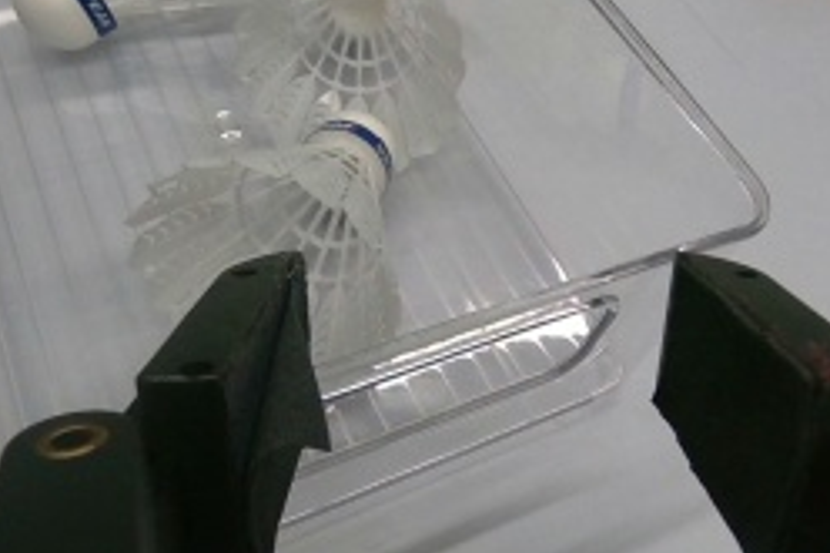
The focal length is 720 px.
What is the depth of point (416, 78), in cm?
24.3
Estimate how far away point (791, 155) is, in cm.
27.3
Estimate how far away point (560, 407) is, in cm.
20.4
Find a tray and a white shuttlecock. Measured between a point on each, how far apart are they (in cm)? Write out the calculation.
Tray: at (5, 142), depth ≈ 21.3 cm
White shuttlecock: at (349, 41), depth ≈ 25.2 cm
Offset in the image plane ≈ 10.7 cm
Depth offset = 25.2 - 21.3 = 3.9 cm
Distance = sqrt(offset in the image plane^2 + depth offset^2) = sqrt(10.7^2 + 3.9^2) = 11.4 cm
